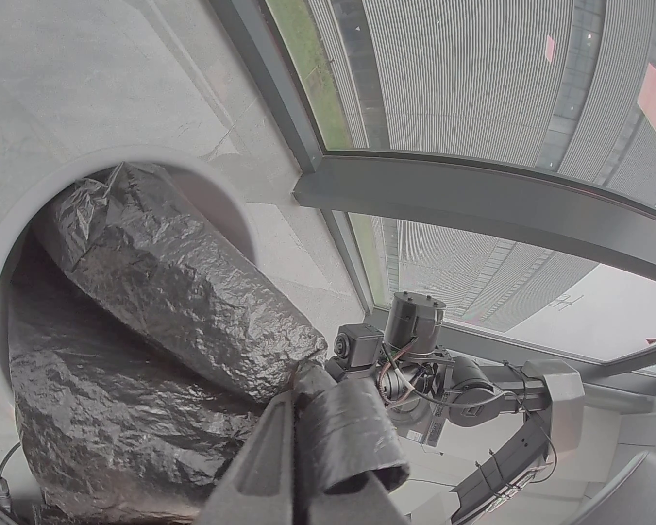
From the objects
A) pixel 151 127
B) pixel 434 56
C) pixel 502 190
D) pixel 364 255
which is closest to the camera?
pixel 151 127

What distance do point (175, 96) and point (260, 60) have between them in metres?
0.199

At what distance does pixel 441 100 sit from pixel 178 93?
1.643 feet

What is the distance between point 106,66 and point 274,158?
0.412 metres

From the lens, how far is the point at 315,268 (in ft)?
3.032

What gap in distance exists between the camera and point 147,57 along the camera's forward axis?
0.245 m

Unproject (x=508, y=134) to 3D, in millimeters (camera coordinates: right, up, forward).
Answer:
(402, 275, 457)

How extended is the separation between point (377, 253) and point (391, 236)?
17.5 cm

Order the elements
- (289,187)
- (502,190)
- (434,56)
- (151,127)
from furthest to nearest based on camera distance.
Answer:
1. (289,187)
2. (502,190)
3. (434,56)
4. (151,127)

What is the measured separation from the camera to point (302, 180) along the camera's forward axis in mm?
686

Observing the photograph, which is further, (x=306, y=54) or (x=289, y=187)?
(x=289, y=187)

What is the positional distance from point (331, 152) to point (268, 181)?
9.12 inches

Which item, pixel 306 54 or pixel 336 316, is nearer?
pixel 306 54

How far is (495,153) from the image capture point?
51.3cm

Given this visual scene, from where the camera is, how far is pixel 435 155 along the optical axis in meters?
0.583

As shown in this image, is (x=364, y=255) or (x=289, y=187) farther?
(x=364, y=255)

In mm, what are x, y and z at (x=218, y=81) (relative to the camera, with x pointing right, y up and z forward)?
(-192, 339, 375)

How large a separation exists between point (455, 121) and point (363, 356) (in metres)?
0.536

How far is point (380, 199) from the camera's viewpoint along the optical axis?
0.584 meters

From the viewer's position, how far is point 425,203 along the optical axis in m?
0.546

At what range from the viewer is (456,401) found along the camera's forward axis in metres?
0.227

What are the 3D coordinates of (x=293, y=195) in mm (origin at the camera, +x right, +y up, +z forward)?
(-94, 187, 687)

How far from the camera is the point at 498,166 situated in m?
0.534
